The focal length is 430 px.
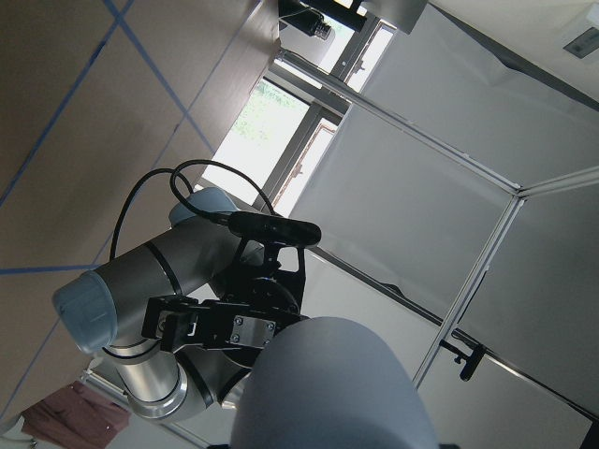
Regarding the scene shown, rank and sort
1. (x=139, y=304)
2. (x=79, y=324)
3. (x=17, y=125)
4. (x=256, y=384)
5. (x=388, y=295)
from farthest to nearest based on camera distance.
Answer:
(x=388, y=295) > (x=17, y=125) > (x=139, y=304) > (x=79, y=324) > (x=256, y=384)

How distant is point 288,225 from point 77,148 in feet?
1.406

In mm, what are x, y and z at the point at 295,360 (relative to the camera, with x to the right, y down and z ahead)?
(-1, 44, 143)

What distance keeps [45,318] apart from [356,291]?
1.934 metres

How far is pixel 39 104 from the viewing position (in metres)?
0.537

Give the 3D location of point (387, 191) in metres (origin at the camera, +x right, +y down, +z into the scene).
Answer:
(0.539, -0.216, 2.677)

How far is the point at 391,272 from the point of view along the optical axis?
2.661 meters

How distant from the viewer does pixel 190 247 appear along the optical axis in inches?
19.47

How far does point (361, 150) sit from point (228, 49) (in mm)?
1765

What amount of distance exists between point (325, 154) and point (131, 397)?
7.431 feet

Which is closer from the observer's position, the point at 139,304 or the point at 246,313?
the point at 246,313

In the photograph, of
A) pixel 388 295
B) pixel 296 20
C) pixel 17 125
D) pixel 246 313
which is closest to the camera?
pixel 246 313

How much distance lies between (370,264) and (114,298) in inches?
91.37

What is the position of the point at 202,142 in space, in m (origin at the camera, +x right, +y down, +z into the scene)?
(-0.266, -0.230, 1.195)

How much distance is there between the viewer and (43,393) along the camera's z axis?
110.8 centimetres

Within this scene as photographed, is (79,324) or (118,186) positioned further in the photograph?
(118,186)

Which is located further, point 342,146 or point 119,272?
point 342,146

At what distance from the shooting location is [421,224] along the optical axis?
2670mm

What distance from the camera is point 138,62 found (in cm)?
69.4

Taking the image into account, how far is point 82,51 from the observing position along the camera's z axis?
22.01 inches

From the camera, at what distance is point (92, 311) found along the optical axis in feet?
1.384

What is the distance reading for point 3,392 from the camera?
882 millimetres

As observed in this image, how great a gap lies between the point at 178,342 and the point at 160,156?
745mm
